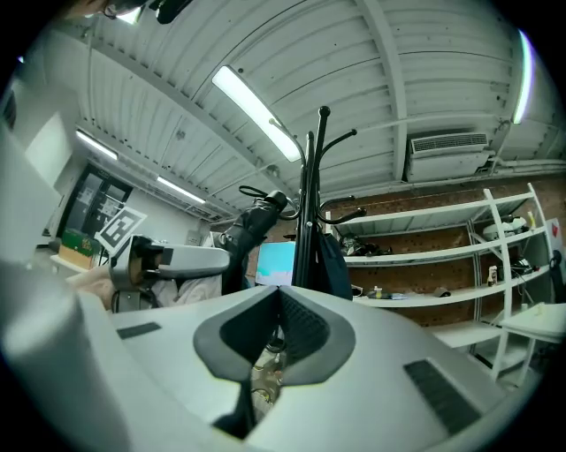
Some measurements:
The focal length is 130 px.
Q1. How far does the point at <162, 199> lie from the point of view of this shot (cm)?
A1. Its depth is about 331 cm.

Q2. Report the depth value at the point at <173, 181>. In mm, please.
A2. 2582 mm from the camera.

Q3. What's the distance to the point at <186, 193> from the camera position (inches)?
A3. It's about 104 in away.

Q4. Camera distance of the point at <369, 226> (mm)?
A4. 1430 mm.

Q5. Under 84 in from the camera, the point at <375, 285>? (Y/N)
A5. Y.

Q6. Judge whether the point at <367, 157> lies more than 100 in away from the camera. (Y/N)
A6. N.

